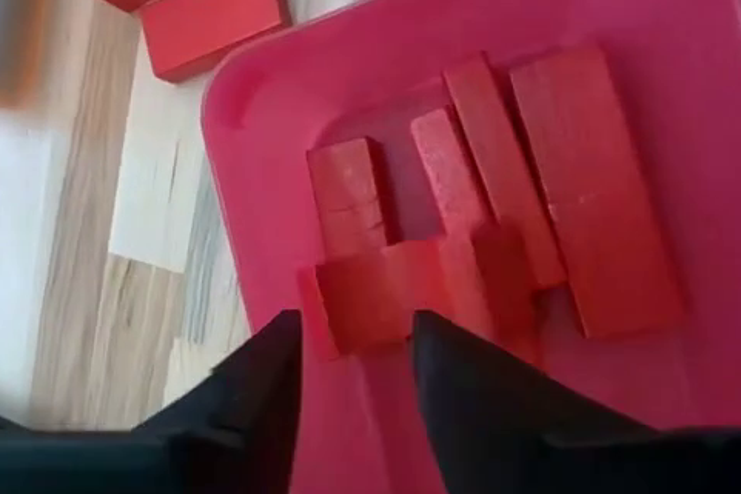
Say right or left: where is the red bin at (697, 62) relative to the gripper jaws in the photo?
Right.

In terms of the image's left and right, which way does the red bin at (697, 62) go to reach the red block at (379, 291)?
Left.

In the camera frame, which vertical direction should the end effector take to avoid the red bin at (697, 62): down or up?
Down.

